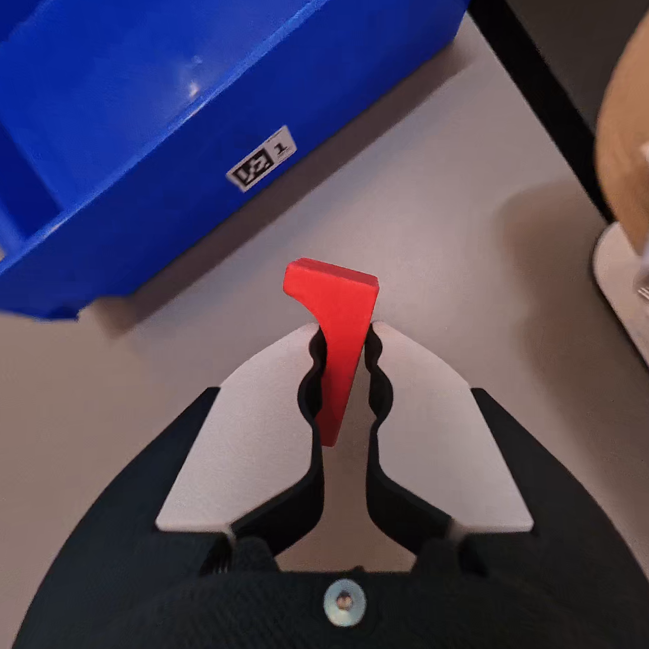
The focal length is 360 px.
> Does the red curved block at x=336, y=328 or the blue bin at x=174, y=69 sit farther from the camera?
blue bin
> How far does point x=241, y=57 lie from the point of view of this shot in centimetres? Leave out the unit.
24.5
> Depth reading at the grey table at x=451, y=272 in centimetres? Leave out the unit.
22.5
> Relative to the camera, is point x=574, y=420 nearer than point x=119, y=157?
yes
